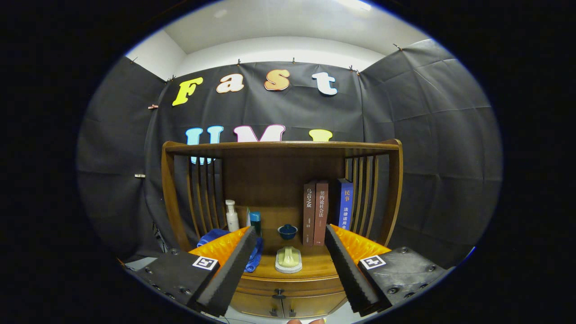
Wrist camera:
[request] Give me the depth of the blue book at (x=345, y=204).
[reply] 16.7 inches
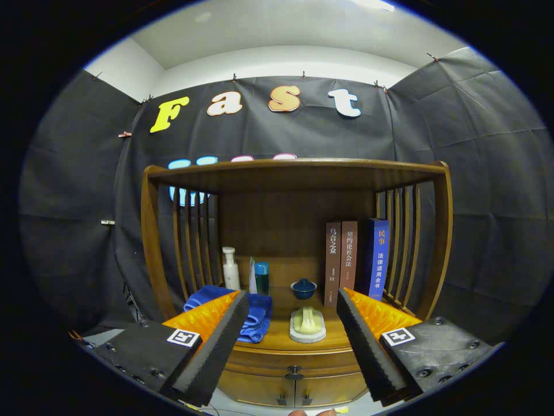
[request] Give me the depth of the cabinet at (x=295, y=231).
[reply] 23.4 inches
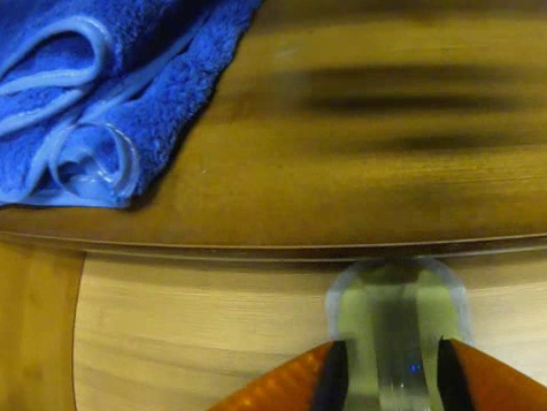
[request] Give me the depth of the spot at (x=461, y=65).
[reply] 4.6 inches
